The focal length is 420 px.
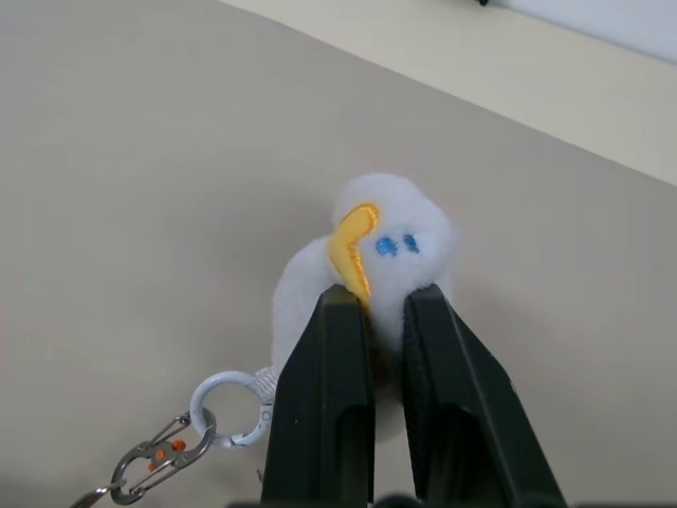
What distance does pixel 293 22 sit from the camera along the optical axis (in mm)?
316

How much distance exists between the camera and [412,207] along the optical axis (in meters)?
0.095

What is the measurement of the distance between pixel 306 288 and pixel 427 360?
4.0cm

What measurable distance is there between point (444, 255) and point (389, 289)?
0.064 feet

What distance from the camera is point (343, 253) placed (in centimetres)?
8.7

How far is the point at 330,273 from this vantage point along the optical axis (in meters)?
0.089

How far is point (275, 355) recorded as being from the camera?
0.107m

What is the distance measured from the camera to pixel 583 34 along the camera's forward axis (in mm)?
354

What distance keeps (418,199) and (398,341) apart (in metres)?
0.036

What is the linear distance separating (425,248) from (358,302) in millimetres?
20

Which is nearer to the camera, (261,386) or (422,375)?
(422,375)

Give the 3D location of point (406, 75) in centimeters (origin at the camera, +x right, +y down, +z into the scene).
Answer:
(5.5, -13.3, 31.0)

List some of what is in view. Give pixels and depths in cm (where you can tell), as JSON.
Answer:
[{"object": "small white plush charm", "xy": [385, 255], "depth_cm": 8.1}, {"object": "small metal clip", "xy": [159, 461]}]

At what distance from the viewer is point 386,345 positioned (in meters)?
0.079

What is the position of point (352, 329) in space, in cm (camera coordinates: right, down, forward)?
(0.3, 1.3, 7.1)

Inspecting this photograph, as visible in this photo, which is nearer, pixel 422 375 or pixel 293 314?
pixel 422 375

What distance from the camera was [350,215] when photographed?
0.096 meters
